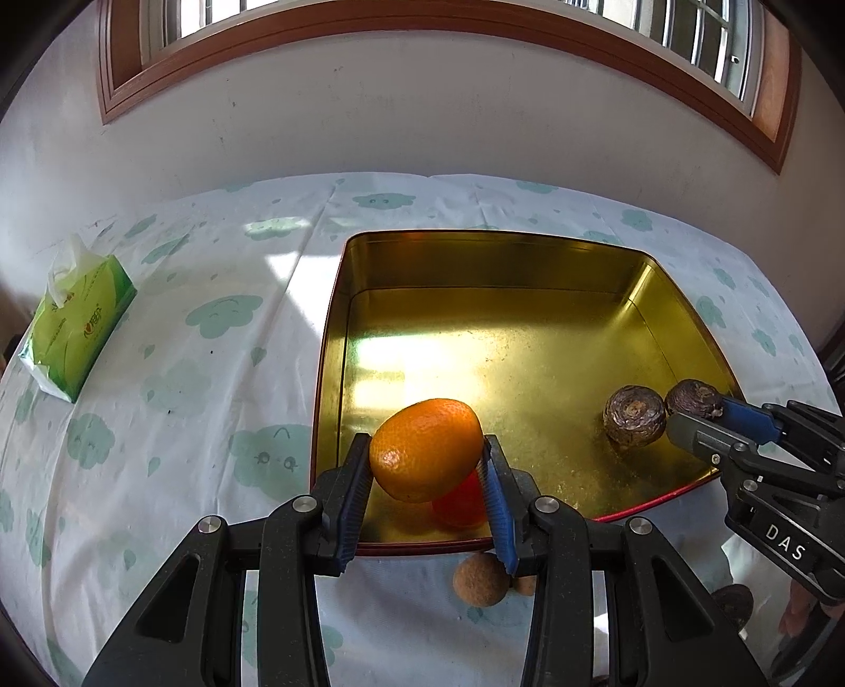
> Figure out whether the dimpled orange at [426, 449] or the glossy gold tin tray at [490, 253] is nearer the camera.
the dimpled orange
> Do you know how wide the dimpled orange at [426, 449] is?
3.9 centimetres
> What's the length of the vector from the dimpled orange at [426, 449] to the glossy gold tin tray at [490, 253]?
15.6 centimetres
